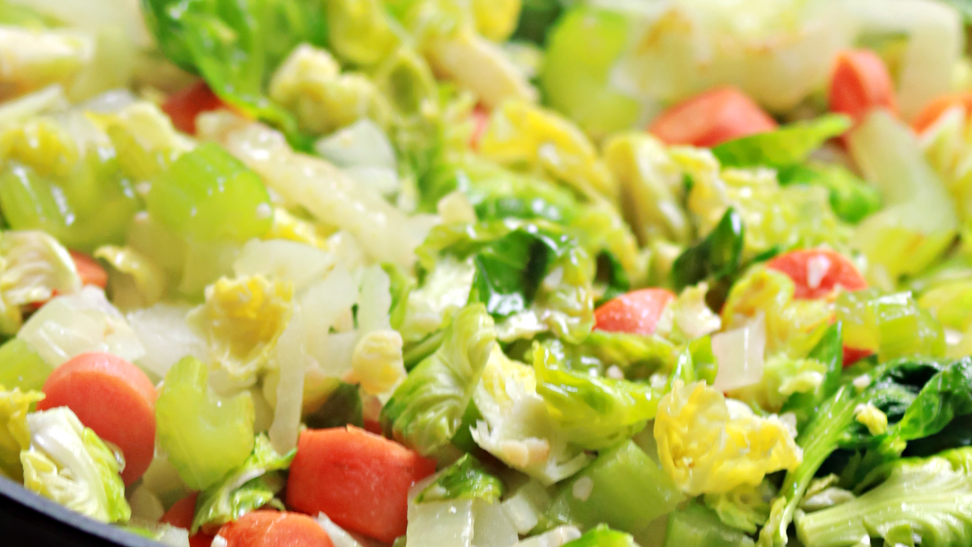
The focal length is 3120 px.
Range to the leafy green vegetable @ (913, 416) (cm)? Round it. ~61 centimeters.
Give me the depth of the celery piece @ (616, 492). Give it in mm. ~598 millimeters.
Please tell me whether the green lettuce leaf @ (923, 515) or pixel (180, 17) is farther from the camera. Pixel (180, 17).
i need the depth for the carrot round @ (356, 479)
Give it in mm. ~604 millimeters.
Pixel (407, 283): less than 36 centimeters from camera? No.
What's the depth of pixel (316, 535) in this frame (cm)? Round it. ~59 centimeters.
